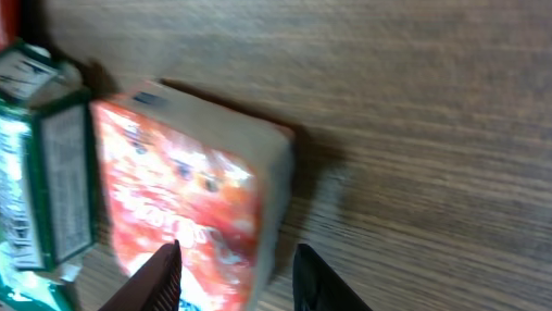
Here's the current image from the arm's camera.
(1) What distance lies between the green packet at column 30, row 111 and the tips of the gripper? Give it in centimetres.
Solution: ~8.4 centimetres
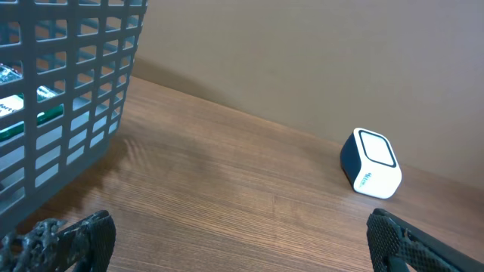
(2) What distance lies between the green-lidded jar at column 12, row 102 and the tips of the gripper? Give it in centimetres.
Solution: ~34.9 centimetres
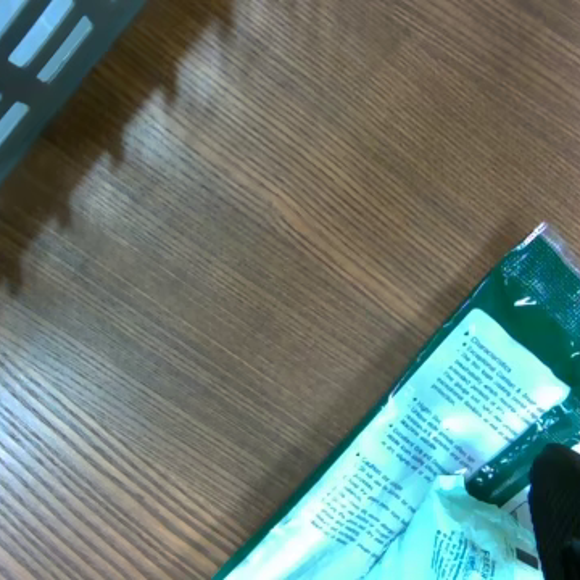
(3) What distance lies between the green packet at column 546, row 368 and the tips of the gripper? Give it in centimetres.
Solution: ~17.5 centimetres
